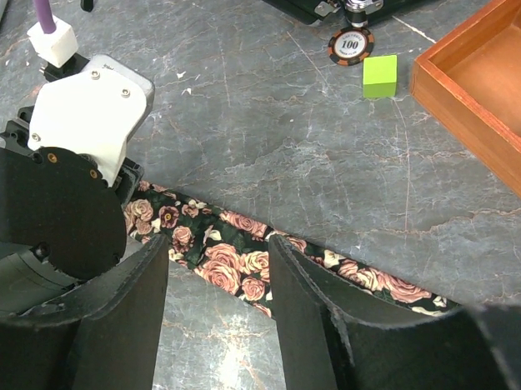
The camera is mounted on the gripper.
Let's figure out how wide the chip near (352,42) is. (Unit: centimeters) Say it as you would aloud. -> Four centimetres
distance the wooden compartment tray near (494,77) and the small green cube near (378,66)
(Unit: centimeters) Say it as you would aloud. -> Nine centimetres
Need to know the nearer one: the chip near (352,42) or the wooden compartment tray near (494,77). -> The wooden compartment tray
Depth estimate for the small green cube near (378,66), please. (Unit: centimeters) Say it as you would aloud. -> Twenty-nine centimetres
